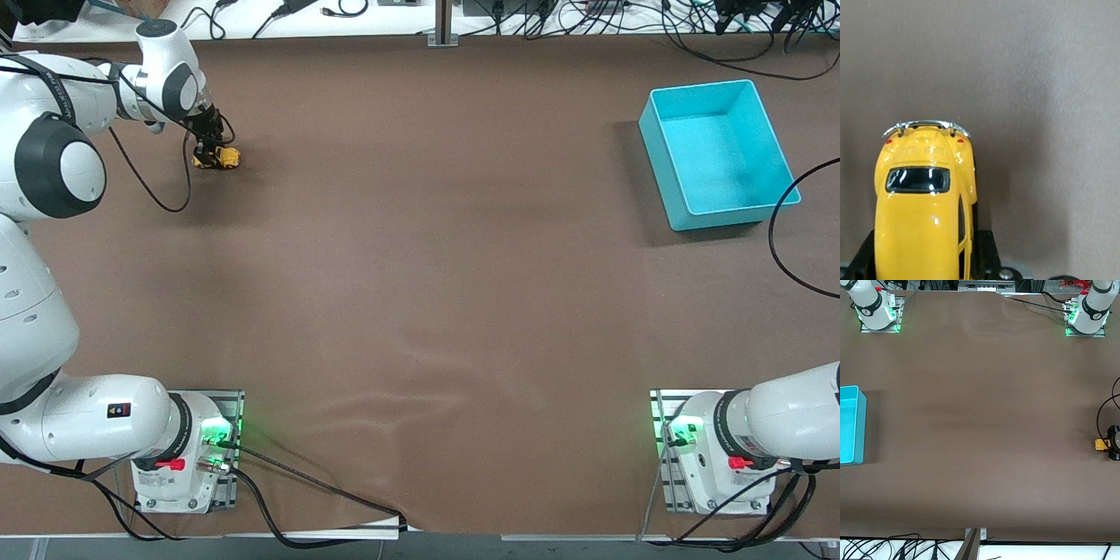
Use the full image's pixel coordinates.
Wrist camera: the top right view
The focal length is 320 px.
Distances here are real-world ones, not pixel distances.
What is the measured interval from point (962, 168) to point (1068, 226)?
0.065 meters

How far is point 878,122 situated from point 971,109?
0.048 m

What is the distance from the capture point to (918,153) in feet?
0.399

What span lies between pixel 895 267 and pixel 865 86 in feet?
0.288

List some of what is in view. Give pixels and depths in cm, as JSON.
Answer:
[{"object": "car", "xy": [923, 204], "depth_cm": 11.6}]

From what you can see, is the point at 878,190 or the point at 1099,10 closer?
the point at 878,190

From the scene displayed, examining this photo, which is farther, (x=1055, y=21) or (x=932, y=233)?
(x=1055, y=21)

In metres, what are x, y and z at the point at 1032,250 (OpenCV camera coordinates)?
(0.026, 0.054, 0.161)

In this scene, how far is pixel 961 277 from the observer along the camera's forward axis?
0.126m

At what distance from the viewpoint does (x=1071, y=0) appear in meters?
0.147

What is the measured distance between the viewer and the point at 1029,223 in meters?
0.160

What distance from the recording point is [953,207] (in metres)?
0.118

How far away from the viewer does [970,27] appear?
0.150 meters

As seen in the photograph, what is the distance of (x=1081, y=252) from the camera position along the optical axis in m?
0.159

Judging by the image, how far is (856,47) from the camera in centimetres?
15.3

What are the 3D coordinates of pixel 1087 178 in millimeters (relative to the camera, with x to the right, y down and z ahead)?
(51, 18, 157)

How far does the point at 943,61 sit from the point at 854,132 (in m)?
0.059
